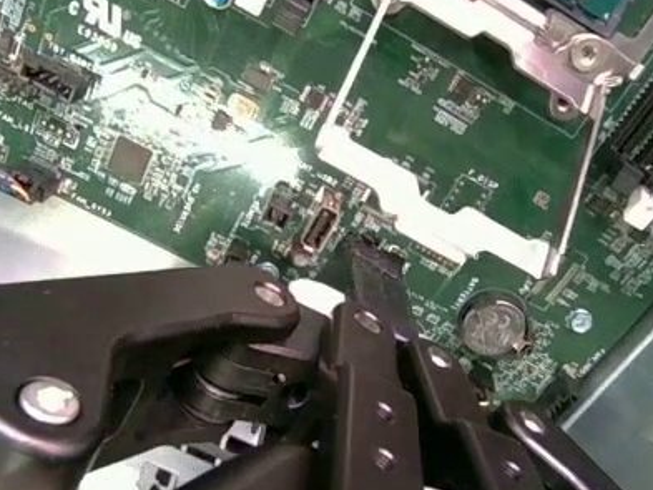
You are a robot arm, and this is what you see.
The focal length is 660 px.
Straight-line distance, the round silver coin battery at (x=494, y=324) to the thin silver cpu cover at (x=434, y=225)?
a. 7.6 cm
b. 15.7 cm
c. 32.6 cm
a.
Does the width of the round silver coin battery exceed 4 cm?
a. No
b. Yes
a.
